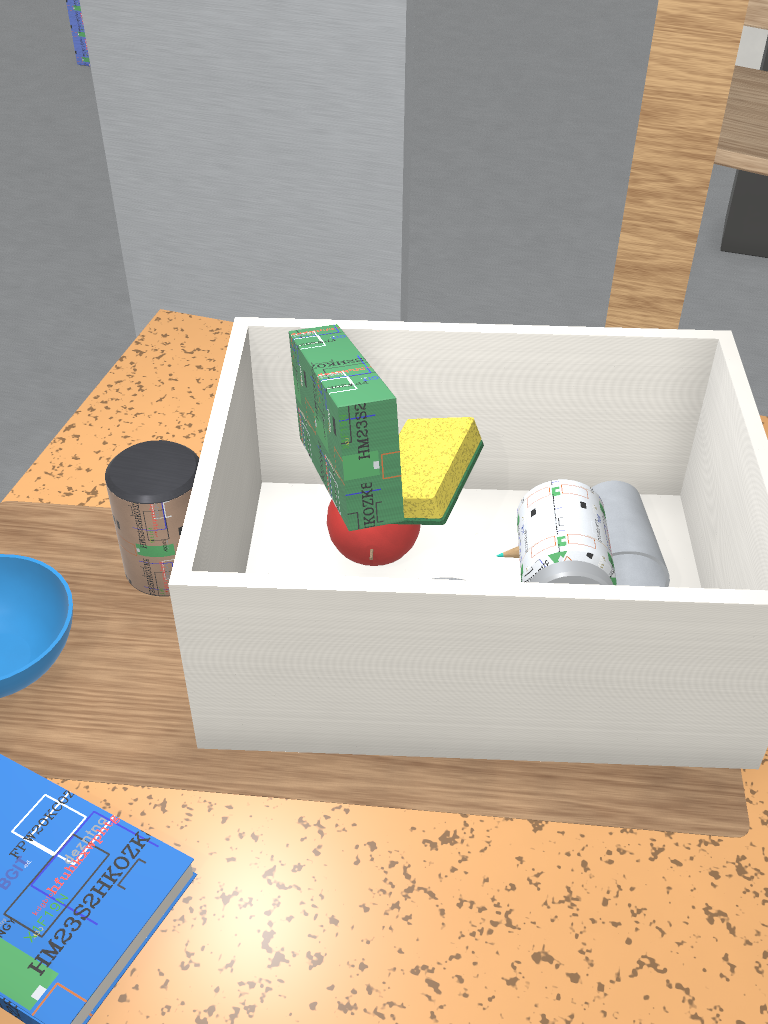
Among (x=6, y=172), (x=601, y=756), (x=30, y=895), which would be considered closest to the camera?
(x=30, y=895)

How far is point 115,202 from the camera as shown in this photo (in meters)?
2.092

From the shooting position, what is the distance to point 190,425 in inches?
42.71

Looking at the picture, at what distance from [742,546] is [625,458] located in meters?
0.190

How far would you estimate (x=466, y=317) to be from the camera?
2.483m

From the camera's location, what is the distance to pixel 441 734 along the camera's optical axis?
0.787 m

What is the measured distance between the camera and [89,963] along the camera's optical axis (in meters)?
0.672

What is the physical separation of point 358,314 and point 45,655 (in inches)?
54.64

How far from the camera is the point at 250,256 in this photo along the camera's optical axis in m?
2.083

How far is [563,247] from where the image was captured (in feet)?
8.893

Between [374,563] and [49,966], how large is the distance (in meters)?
0.386

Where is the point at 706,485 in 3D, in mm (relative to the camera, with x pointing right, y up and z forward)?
(263, 22, 920)

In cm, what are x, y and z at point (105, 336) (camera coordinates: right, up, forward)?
(-59.8, 37.7, 241.9)

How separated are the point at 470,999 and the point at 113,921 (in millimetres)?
222

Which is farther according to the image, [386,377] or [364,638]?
[386,377]

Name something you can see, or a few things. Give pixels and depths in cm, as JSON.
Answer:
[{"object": "sponge", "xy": [436, 466], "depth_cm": 85.5}, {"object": "jar", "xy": [564, 535], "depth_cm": 76.2}]

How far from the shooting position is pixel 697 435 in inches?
37.57

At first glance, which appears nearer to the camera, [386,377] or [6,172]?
[386,377]
